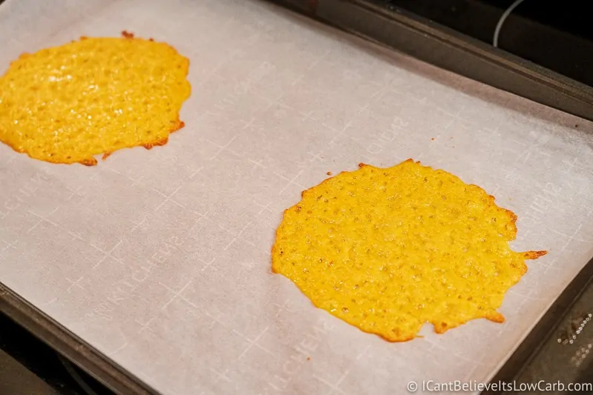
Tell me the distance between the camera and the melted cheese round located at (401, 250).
0.579m.
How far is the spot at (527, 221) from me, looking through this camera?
0.590m.
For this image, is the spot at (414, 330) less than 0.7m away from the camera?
Yes.
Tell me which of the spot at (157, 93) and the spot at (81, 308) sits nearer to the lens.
The spot at (81, 308).
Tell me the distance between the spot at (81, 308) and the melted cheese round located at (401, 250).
0.179m.
